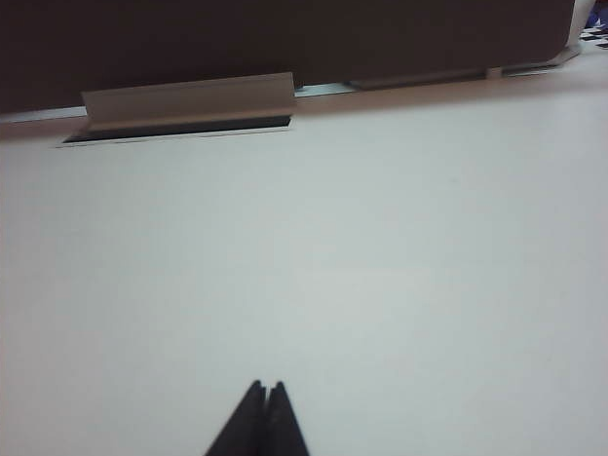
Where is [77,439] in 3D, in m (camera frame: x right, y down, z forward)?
(-0.132, 0.124, 0.261)

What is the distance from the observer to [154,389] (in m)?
0.285

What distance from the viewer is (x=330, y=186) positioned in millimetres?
487

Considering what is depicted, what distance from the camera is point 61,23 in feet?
2.457

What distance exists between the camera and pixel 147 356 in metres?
0.310

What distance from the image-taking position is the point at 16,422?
0.909 ft

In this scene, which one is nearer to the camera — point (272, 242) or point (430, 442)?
point (430, 442)

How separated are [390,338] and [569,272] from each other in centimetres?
14.7

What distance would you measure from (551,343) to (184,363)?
0.235 m

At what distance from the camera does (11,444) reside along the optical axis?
0.264 metres

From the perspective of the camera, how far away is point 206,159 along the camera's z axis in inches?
23.66

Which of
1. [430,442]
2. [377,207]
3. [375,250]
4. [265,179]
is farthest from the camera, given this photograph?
[265,179]

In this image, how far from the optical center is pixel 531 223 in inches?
14.98

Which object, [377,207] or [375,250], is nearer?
[375,250]

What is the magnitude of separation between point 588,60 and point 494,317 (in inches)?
27.01

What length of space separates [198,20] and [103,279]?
49.7 cm

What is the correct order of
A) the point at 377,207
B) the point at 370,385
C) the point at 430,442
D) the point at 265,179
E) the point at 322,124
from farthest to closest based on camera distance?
the point at 322,124
the point at 265,179
the point at 377,207
the point at 370,385
the point at 430,442

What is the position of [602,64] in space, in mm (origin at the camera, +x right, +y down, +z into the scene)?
(500, -274, 735)

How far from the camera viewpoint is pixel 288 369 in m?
0.283

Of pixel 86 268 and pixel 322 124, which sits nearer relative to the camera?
pixel 86 268

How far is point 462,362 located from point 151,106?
0.693 m

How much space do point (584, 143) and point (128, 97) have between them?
0.694 meters

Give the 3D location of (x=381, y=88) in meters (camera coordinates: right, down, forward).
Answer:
(0.135, -0.244, 0.771)
